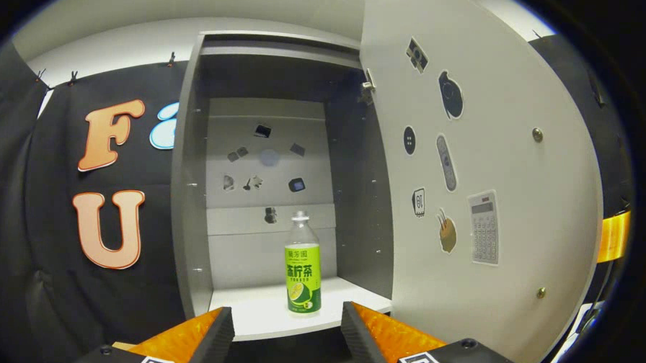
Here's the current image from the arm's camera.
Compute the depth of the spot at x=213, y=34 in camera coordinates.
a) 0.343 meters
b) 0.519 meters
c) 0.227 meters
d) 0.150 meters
a)
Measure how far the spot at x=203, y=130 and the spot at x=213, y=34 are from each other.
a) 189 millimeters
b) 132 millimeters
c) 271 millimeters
c)
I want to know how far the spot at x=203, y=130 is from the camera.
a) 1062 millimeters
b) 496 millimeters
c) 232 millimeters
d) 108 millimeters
b)
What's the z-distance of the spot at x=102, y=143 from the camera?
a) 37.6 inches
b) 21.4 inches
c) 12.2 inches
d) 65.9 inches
b)
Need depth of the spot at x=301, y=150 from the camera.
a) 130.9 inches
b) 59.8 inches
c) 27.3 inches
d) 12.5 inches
c)
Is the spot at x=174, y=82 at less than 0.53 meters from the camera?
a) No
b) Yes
a)
